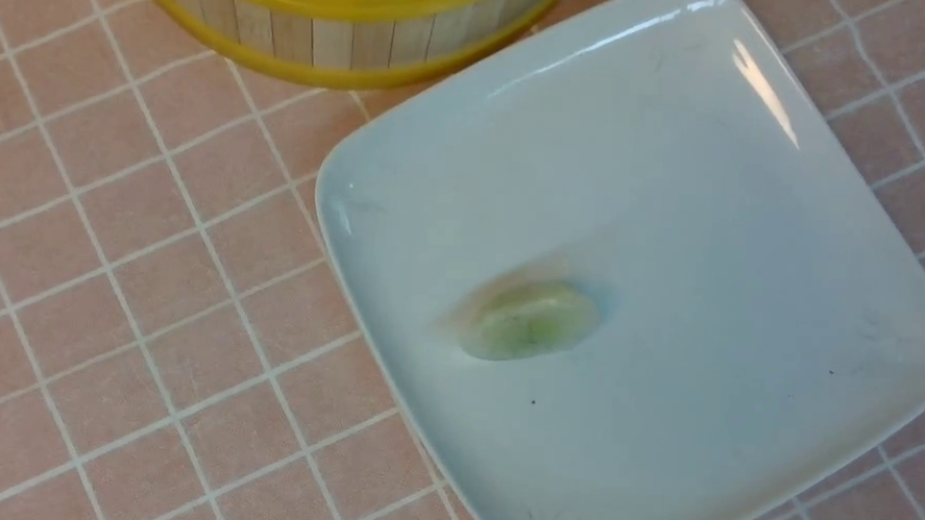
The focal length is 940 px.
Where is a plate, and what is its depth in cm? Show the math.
Position in the image: (623, 163)
Endpoints: (489, 59), (768, 509)
Apparent span = √((768 - 489)² + (509 - 59)²) = 529 px
True span ≈ 24.0 cm
Depth = focal length × true span / apparent span = 940 × 24.0 / 529 = 42.6 cm
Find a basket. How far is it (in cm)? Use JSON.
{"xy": [321, 40], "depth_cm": 41.5}
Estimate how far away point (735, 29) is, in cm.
44.7
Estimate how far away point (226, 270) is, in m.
0.439
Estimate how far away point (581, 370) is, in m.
0.432
